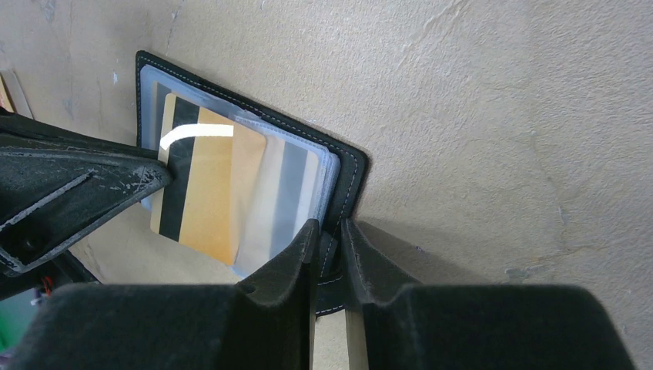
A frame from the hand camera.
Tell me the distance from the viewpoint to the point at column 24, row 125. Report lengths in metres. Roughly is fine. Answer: approx. 0.16 m
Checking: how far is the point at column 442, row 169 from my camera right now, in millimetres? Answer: approx. 124 mm
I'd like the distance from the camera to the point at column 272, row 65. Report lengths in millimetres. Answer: approx. 151 mm
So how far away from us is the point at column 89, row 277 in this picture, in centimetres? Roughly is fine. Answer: approx. 35 cm
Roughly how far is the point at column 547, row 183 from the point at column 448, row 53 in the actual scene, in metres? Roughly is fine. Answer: approx. 0.05 m
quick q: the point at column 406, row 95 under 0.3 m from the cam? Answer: yes
